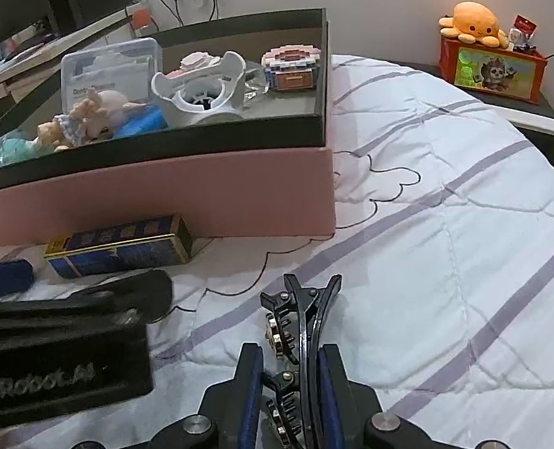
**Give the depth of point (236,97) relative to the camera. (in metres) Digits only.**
0.201

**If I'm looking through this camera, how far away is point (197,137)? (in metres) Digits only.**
0.136

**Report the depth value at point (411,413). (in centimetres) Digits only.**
10.0

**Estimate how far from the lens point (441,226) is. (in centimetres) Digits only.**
15.6

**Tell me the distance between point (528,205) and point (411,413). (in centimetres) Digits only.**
13.1

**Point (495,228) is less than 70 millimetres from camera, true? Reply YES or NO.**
NO.

